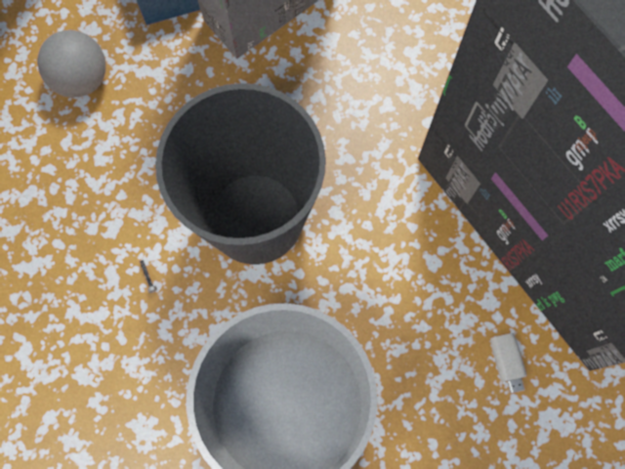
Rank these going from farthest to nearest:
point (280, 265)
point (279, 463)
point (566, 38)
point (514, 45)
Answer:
1. point (280, 265)
2. point (279, 463)
3. point (514, 45)
4. point (566, 38)

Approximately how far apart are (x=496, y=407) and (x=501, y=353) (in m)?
0.03

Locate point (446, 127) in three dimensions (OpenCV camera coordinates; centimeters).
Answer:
(7.0, -5.6, 40.5)

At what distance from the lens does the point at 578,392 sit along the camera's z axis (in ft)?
1.45

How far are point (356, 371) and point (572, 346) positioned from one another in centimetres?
12.6

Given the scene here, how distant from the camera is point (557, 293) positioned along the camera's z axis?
0.41 meters

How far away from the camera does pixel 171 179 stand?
38.5 centimetres

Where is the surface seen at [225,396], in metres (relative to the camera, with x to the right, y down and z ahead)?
(-0.049, 0.090, 0.437)

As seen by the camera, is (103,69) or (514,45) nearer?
(514,45)

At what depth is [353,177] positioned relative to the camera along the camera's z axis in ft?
1.55

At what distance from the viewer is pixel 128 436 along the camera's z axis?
17.14 inches

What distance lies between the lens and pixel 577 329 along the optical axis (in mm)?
420

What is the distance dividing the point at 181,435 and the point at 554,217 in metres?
0.23

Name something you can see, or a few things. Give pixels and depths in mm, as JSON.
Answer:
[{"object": "cup", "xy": [242, 170], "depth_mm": 460}]

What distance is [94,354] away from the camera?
1.466 ft

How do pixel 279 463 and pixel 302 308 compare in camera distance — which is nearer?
pixel 302 308

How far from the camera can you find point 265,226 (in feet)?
1.51

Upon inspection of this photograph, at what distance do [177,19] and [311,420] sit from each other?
0.27 meters
